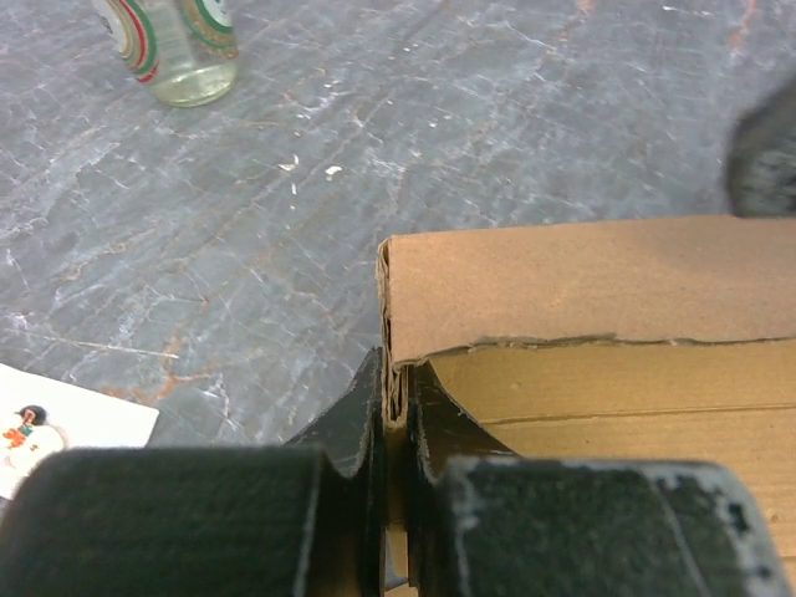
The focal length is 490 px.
If the image were rotated by four quarter turns, would the small white card at pixel x=90, y=419 sit on the right or left?
left

If this photo were rotated 90 degrees counterclockwise, would the cardboard at pixel x=637, y=338 end up nearer the bottom or top?
top

